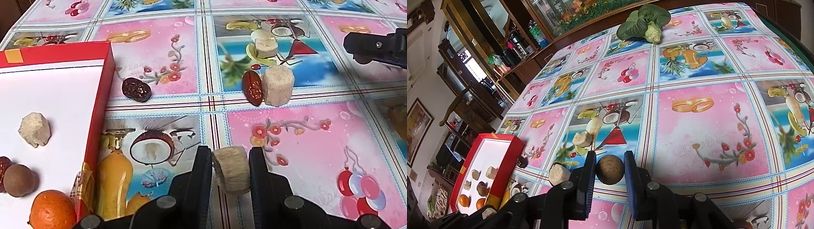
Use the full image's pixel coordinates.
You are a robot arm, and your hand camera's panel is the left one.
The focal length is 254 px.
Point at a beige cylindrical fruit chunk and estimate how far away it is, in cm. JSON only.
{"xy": [231, 175], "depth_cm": 11.8}
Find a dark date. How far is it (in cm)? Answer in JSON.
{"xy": [135, 90], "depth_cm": 19.7}
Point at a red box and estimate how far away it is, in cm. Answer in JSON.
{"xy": [104, 77], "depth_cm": 19.3}
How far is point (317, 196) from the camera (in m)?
0.15
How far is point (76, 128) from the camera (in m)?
0.17
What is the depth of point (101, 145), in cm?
17.4
